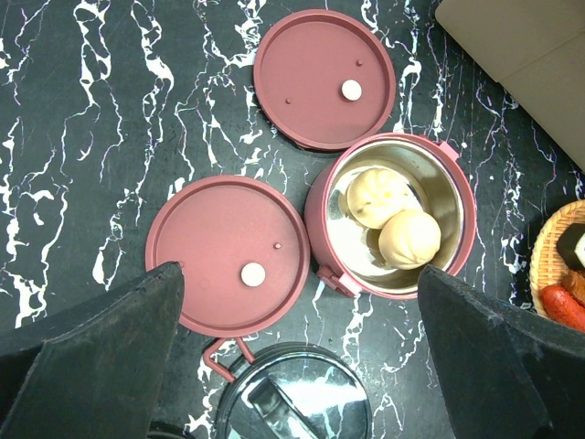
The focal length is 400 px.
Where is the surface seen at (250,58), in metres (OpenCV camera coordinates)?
(-0.040, -0.158, 0.389)

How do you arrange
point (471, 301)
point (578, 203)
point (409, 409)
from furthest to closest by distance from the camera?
point (578, 203) → point (409, 409) → point (471, 301)

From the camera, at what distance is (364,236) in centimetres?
39.5

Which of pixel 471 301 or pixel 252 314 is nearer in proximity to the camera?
pixel 471 301

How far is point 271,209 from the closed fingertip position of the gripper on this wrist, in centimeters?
22.8

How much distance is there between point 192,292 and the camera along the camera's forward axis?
355mm

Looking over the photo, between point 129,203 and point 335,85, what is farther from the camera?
point 335,85

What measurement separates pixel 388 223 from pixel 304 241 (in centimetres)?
8.0

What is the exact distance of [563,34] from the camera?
1.115 ft

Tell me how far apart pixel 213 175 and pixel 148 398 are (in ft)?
0.892

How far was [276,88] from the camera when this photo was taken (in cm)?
38.8

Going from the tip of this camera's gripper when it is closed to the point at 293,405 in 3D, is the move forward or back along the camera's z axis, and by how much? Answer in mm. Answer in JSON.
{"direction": "forward", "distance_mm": 195}

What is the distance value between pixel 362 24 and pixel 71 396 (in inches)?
17.09

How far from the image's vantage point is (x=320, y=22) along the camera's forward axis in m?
0.403

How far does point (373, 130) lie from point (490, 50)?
6.10 inches

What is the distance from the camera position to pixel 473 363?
99mm

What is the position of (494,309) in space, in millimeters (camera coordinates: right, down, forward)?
(50, 22, 95)

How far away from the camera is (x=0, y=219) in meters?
0.331

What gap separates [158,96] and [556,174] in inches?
17.66

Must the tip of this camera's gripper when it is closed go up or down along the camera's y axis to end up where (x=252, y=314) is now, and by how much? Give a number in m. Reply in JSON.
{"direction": "down", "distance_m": 0.067}

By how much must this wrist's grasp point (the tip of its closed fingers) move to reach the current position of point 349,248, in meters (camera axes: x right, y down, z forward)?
(0.054, 0.009, 0.242)

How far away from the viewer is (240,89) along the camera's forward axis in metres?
0.384

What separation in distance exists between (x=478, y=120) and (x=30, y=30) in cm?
45.0

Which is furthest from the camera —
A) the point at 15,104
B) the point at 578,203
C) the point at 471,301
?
the point at 578,203

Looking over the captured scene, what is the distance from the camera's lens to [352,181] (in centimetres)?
38.9

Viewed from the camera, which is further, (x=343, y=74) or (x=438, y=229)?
(x=343, y=74)

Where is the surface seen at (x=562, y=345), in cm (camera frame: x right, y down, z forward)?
(5.0, 2.3, 7.1)
